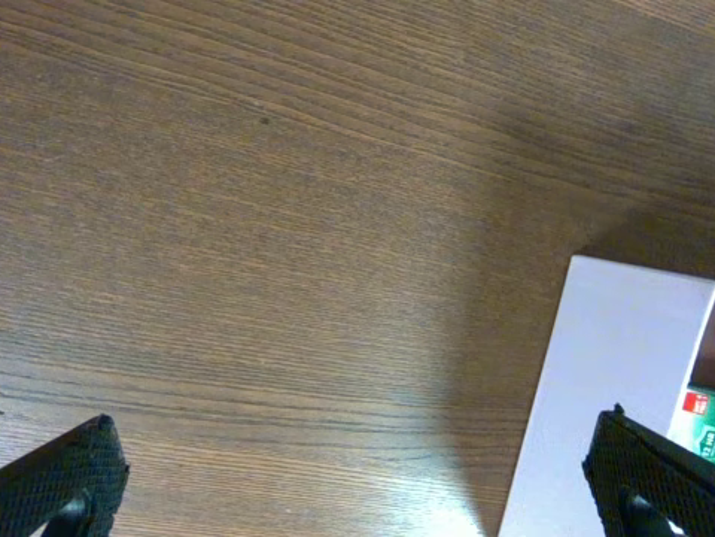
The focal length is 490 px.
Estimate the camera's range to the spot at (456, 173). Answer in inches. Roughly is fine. Around 10 in
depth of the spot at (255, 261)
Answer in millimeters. Around 249 mm
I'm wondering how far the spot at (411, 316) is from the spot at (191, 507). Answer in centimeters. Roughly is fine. Around 16 cm
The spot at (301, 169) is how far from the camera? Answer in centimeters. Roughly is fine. Around 25 cm
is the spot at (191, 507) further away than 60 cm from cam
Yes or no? No
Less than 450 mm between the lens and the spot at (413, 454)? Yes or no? Yes
